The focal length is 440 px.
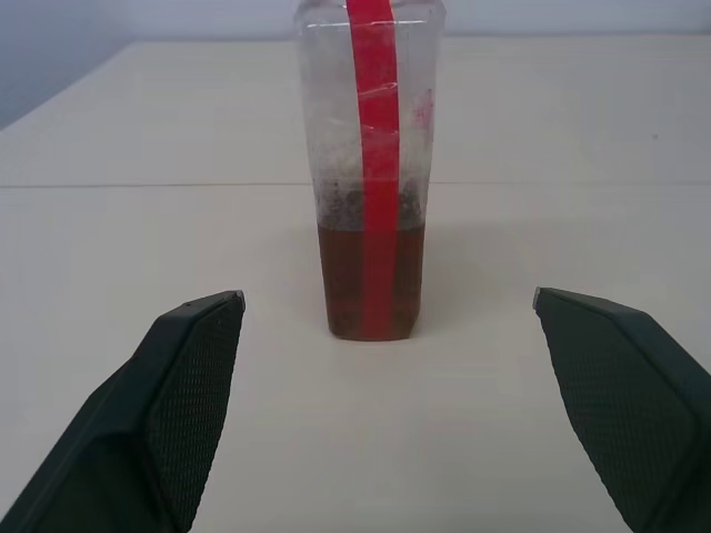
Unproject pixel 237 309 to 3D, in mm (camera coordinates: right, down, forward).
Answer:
(-26, 9, 97)

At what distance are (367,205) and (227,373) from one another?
9.2 cm

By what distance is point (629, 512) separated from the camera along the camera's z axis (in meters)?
0.068

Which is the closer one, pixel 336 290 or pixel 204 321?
pixel 204 321

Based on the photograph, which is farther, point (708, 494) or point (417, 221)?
point (417, 221)

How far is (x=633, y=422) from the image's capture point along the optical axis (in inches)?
2.65

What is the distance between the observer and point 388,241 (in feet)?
0.555

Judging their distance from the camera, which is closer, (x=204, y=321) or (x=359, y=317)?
(x=204, y=321)

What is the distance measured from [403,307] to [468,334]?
3.4cm

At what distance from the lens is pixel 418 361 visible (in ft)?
0.608

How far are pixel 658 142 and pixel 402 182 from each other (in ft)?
0.906

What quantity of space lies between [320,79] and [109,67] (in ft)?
1.635

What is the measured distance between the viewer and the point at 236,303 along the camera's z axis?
0.096 meters

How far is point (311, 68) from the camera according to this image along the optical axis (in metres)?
0.140

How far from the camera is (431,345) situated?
19.2 centimetres

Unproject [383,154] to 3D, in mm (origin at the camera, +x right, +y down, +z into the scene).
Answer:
(10, -40, 153)

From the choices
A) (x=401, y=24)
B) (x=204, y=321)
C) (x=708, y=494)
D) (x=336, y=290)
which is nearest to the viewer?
(x=708, y=494)

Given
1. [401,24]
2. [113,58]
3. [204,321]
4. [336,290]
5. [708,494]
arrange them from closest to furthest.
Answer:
[708,494]
[204,321]
[401,24]
[336,290]
[113,58]

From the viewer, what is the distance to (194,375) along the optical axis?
71mm

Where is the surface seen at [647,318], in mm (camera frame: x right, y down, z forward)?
(50, 8, 74)

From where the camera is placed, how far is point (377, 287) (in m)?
0.179

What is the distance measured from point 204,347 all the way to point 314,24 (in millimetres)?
105

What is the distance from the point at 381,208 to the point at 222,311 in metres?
0.089
